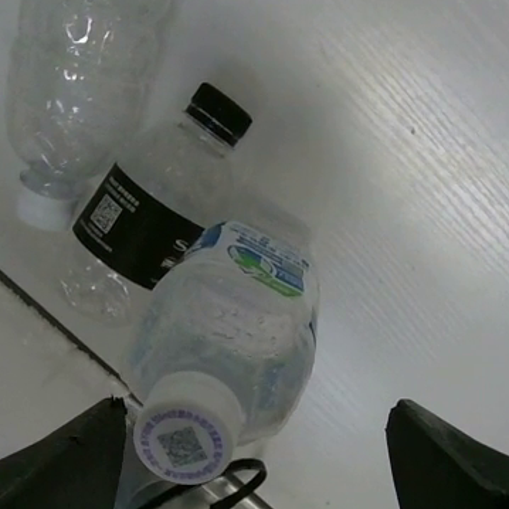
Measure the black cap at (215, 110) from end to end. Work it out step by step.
Real size ≈ 3.1 cm
Opposite edges: (194, 95), (244, 133)
Size in the image = √((244 − 194)² + (133 − 95)²) = 63 px
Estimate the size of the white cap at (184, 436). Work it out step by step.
Real size ≈ 3.3 cm
Opposite edges: (164, 478), (214, 378)
Size in the image = √((214 − 164)² + (478 − 378)²) = 112 px
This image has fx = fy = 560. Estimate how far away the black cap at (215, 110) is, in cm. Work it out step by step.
Distance from the camera = focal length × real size / size in the image = 560 × 3.1 / 63 = 27.6 cm
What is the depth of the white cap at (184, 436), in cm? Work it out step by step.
Distance from the camera = focal length × real size / size in the image = 560 × 3.3 / 112 = 16.5 cm
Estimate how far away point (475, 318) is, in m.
0.33
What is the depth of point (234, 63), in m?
0.29
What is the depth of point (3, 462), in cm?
9.9
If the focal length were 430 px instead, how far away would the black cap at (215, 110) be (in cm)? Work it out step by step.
Distance from the camera = focal length × real size / size in the image = 430 × 3.1 / 63 = 21.2 cm
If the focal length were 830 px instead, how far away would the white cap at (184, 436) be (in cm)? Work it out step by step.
Distance from the camera = focal length × real size / size in the image = 830 × 3.3 / 112 = 24.5 cm
